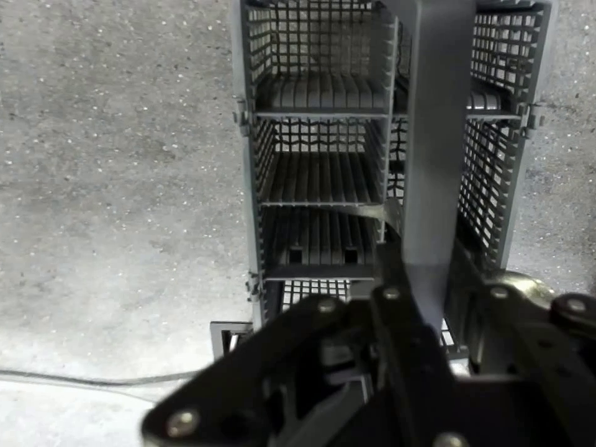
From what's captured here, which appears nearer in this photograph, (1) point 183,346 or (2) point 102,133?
(2) point 102,133

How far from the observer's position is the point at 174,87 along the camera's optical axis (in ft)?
1.37

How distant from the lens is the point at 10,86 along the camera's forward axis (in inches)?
16.73

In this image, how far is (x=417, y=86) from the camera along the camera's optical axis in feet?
0.40

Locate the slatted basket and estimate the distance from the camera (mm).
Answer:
[249,167], 232 mm

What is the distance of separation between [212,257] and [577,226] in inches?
15.83

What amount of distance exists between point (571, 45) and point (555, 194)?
151 mm

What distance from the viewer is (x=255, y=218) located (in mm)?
249

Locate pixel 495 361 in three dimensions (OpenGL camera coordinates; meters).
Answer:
(0.047, -0.033, -0.105)

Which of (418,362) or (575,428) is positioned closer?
(575,428)

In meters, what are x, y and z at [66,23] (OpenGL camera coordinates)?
(-0.190, 0.165, -0.395)

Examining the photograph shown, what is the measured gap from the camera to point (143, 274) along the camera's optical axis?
527 mm

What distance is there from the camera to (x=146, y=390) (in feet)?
2.07

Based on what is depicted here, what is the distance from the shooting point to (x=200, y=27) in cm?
39.0

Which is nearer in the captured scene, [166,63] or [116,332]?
[166,63]

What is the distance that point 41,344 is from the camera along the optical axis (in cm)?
59.1

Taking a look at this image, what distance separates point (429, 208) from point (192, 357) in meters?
0.52

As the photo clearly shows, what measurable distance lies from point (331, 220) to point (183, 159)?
19.5 centimetres
